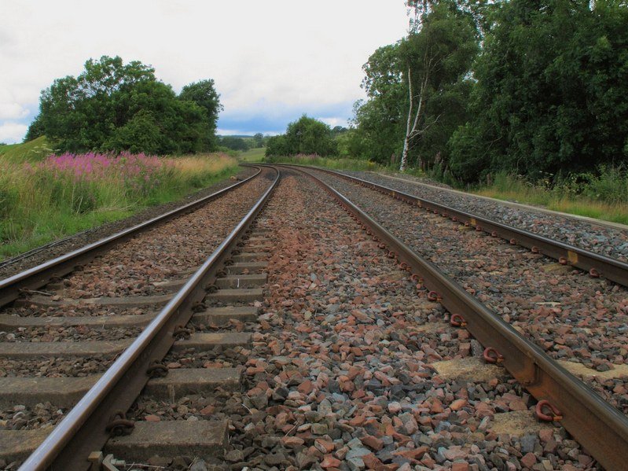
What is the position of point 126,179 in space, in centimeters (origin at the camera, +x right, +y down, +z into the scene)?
(-516, -153, 1230)

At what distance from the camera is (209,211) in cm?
1011

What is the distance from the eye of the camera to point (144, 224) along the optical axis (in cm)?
766

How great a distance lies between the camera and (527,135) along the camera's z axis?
754 inches

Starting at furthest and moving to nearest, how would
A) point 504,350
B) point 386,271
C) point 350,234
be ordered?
1. point 350,234
2. point 386,271
3. point 504,350

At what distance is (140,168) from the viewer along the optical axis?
527 inches

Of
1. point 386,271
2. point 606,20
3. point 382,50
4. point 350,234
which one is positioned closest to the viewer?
point 386,271

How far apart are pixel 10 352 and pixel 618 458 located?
337 centimetres

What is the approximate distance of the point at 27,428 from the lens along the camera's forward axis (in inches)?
83.6

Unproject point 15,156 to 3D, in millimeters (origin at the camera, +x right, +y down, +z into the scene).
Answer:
(-6560, -1743, 9834)

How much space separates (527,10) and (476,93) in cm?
386

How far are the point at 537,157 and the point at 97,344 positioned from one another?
62.3ft

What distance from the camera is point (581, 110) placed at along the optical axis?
55.3ft

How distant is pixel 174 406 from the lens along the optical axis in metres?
2.30

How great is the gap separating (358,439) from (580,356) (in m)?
1.68

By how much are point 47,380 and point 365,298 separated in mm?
2504

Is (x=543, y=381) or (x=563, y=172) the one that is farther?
(x=563, y=172)

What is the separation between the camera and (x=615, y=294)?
4.08 metres

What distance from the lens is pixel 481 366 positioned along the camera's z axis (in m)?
2.73

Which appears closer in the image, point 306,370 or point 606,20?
point 306,370

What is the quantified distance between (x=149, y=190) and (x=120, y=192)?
1.63 metres

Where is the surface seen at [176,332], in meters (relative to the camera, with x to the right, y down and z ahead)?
(-0.95, 0.67, 3.08)

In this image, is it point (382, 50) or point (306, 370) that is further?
point (382, 50)
